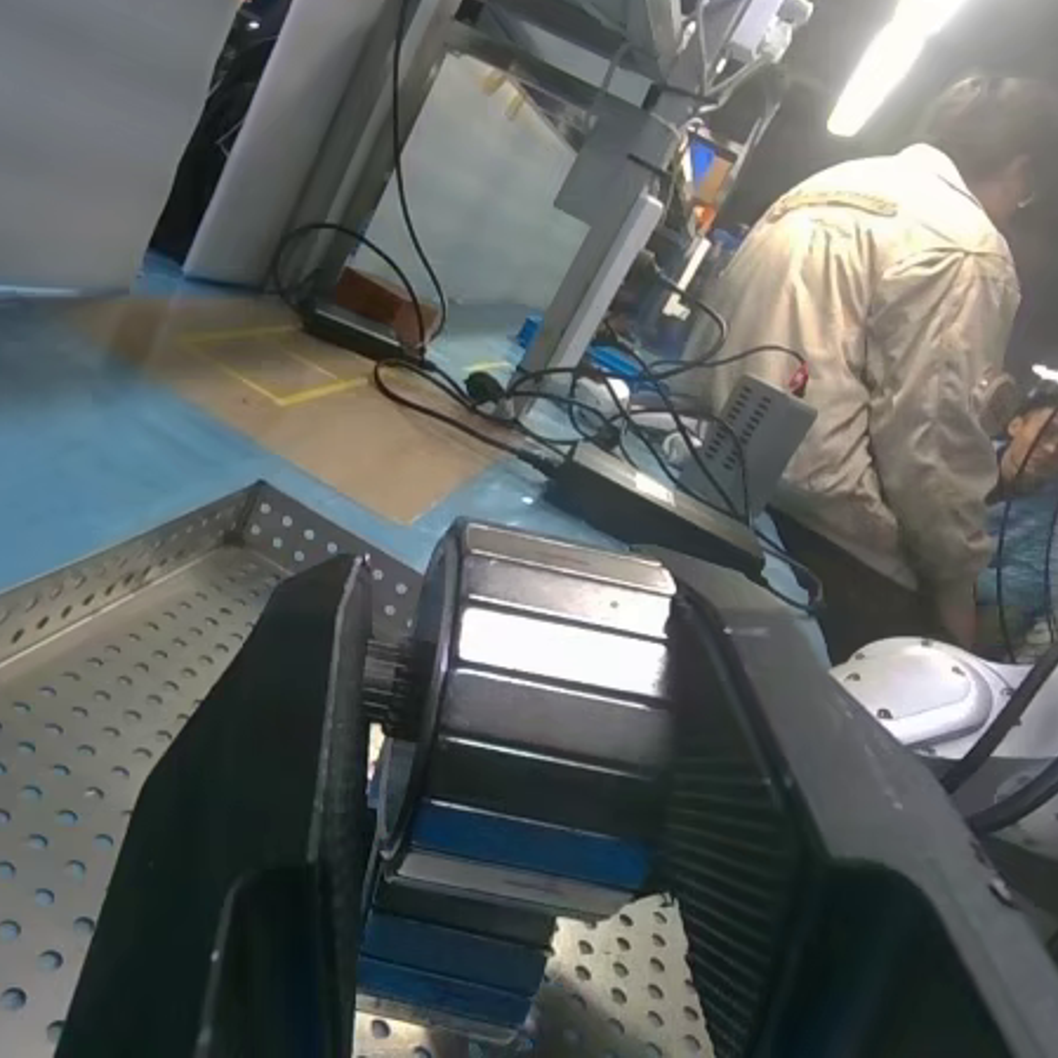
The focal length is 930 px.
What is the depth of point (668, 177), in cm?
98.8
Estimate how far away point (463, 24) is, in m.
1.078
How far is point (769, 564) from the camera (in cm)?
104.7
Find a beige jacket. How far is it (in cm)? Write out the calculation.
Location: (877, 269)
Opposite edges: (832, 167), (937, 588)
Apparent size = √((937 - 832)² + (588 - 167)²) = 434 px
Physical size ≈ 69.7 cm
Distance = focal length · physical size / apparent size = 930 · 69.7 / 434 = 149.4 cm
